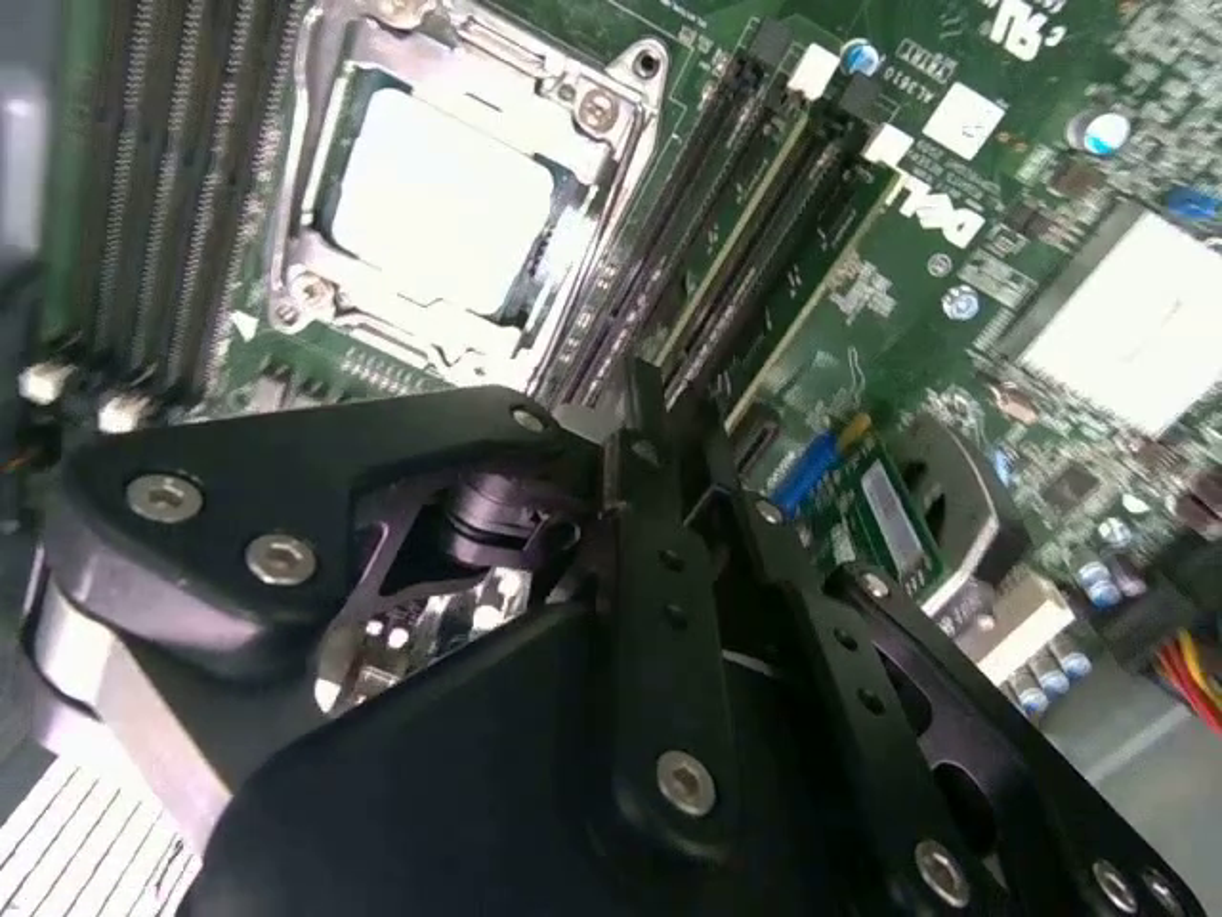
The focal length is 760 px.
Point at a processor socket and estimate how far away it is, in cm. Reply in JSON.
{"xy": [468, 161], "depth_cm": 16.8}
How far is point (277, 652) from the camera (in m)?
0.066
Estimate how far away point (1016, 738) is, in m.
0.096
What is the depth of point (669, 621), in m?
0.084
